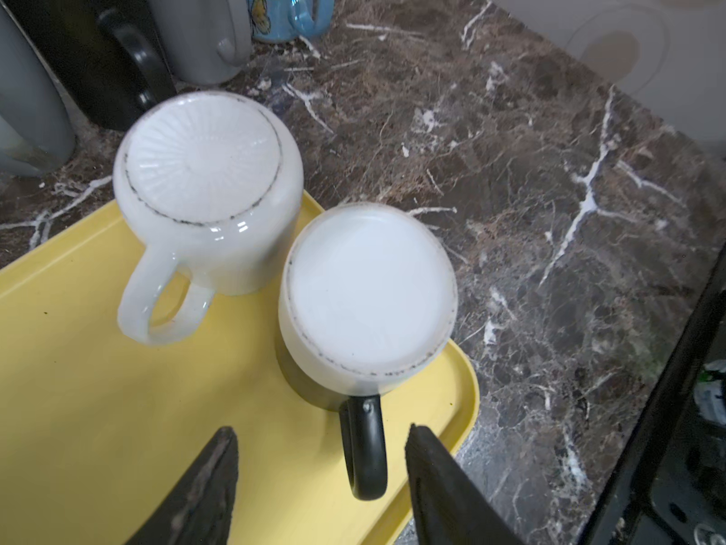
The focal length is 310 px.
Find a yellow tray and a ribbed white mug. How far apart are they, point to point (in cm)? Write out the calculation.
Yellow tray: at (32, 378), depth ≈ 18.6 cm
Ribbed white mug: at (204, 189), depth ≈ 14.2 cm
Difference across the image ≈ 15.6 cm
Depth difference = 18.6 − 14.2 = 4.4 cm
Total distance = √(difference across the image² + depth difference²) = √(15.6² + 4.4²) = 16.2 cm
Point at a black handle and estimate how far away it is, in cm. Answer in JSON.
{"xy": [363, 453], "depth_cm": 13.3}
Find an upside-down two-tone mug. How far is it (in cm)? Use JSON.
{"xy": [365, 291], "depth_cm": 11.5}
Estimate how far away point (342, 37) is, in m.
0.326
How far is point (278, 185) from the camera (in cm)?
14.6
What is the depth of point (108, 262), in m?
0.214
